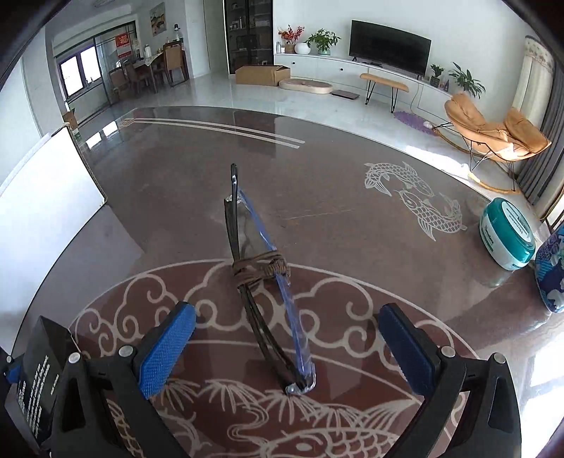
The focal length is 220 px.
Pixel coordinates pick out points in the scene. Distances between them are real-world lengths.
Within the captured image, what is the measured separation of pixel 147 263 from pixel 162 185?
0.09 meters

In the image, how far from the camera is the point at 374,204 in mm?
162

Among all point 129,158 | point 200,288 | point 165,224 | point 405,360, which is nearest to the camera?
point 405,360

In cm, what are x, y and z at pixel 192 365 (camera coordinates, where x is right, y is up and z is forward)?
(-4.9, -6.5, 9.4)

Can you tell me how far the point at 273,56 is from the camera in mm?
2047

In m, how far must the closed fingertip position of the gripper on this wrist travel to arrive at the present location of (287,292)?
0.01

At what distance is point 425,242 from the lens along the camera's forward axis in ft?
0.46

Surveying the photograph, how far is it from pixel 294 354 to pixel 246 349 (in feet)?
0.08

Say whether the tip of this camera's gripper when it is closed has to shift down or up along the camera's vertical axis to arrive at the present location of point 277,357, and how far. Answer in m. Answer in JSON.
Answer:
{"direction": "down", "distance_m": 0.022}

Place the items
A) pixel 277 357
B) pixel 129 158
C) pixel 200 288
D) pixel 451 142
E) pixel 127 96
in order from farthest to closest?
1. pixel 127 96
2. pixel 451 142
3. pixel 129 158
4. pixel 200 288
5. pixel 277 357

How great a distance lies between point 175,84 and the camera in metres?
2.86

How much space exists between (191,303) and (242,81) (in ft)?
9.81

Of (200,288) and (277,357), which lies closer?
(277,357)

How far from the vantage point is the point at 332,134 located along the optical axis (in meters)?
0.23

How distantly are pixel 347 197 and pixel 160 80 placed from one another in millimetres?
4632

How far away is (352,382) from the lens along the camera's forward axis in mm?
90

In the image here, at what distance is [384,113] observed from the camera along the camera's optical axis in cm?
161.4

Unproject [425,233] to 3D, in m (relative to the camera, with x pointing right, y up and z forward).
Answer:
(0.110, 0.007, 0.146)

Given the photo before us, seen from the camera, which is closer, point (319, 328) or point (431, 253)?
point (319, 328)

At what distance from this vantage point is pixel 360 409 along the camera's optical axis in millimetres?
80

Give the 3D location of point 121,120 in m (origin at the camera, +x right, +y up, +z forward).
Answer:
(-0.407, 0.301, 0.356)

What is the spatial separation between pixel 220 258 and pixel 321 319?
0.235 feet

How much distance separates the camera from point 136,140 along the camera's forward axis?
0.840 feet

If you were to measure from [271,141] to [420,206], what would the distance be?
6.55 inches

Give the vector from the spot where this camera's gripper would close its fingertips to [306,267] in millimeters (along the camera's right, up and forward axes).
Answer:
(11, 21, 1)

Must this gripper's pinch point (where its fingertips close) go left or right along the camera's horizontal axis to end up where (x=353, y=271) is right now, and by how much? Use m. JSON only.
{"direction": "right", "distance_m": 0.040}

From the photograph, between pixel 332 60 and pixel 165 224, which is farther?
pixel 332 60
